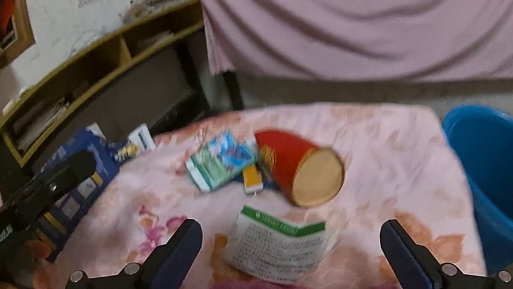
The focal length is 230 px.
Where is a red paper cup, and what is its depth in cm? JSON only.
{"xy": [298, 169], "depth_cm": 16.5}
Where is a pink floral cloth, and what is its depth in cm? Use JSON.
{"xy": [383, 146], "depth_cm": 21.6}
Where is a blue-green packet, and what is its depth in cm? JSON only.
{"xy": [220, 161], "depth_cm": 21.4}
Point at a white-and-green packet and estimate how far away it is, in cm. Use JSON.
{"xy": [279, 248], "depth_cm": 14.2}
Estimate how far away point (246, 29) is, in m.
0.859
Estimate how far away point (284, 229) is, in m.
0.154
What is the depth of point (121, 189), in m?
0.221
